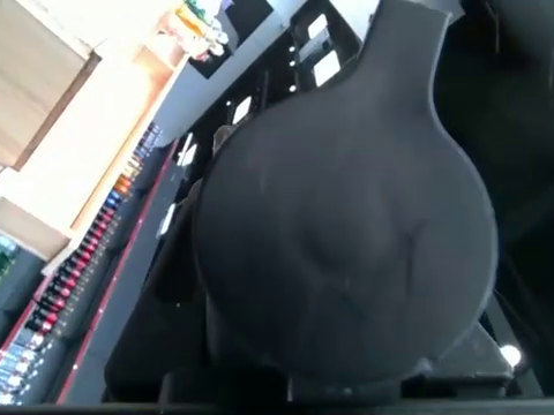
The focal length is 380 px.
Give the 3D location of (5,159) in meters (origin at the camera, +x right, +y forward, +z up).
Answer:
(-0.508, 0.665, 0.090)

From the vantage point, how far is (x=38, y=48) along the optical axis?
55.4 centimetres

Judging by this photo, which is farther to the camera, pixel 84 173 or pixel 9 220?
pixel 84 173

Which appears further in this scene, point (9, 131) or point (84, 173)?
point (84, 173)

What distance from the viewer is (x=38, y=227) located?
76.6 cm

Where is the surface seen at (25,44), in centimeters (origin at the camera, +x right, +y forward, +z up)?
(-38.7, 55.0, 25.3)

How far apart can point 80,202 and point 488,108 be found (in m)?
4.606

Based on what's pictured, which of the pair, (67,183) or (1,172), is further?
(67,183)

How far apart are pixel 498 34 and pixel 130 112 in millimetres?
4895

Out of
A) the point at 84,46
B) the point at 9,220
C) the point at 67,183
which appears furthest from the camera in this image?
the point at 67,183

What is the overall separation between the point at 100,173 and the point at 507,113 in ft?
14.762

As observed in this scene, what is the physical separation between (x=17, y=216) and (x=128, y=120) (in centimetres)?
55.9

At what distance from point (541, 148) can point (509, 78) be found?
1150 mm

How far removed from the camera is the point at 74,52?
0.561 metres

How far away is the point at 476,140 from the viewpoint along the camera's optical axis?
4.469 meters

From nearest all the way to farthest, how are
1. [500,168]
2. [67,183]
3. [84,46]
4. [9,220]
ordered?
[84,46]
[9,220]
[67,183]
[500,168]

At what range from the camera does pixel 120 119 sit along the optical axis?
46.74 inches

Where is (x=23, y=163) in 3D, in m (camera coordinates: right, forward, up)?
(-0.475, 0.672, 0.084)

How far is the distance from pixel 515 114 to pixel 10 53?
187.36 inches

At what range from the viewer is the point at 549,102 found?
4032 mm

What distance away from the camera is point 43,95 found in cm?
59.7

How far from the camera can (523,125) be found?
4.097 metres

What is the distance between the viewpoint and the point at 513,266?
3.553 metres
